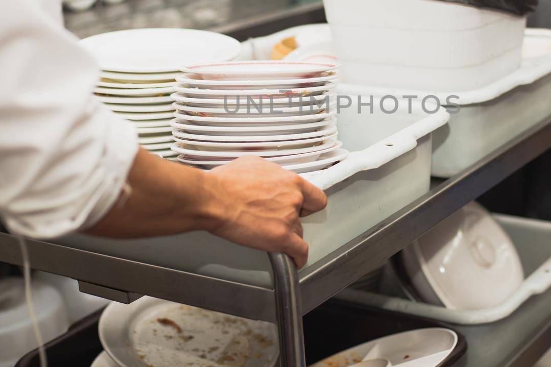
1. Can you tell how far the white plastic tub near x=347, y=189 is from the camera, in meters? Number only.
1.49
